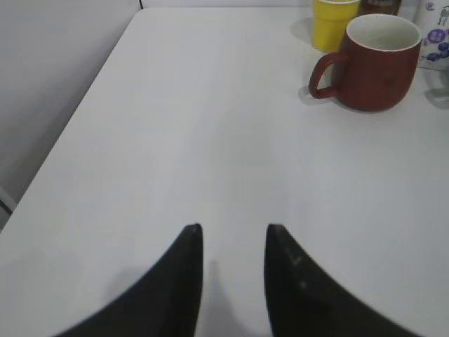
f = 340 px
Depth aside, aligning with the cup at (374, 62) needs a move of 15.3 cm right and 3.4 cm up.
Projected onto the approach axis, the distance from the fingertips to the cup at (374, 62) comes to 27.5 cm.
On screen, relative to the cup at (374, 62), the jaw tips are lower.
